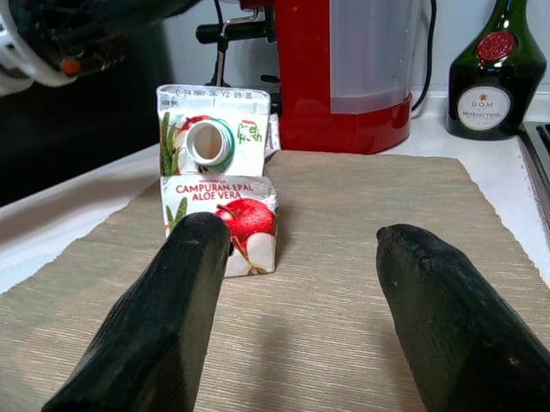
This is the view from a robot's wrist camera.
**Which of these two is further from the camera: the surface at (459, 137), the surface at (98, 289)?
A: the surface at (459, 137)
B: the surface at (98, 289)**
A: the surface at (459, 137)

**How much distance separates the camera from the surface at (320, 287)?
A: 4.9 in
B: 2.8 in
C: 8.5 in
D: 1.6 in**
C: 8.5 in

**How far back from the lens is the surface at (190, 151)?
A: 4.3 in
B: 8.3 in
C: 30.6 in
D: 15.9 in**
B: 8.3 in

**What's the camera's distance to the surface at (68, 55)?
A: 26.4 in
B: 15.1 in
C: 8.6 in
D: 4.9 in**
C: 8.6 in

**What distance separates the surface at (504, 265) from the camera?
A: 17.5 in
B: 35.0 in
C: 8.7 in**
C: 8.7 in

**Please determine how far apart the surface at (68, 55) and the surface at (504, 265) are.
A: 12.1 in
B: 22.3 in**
A: 12.1 in

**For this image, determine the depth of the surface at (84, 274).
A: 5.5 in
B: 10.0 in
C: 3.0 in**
B: 10.0 in

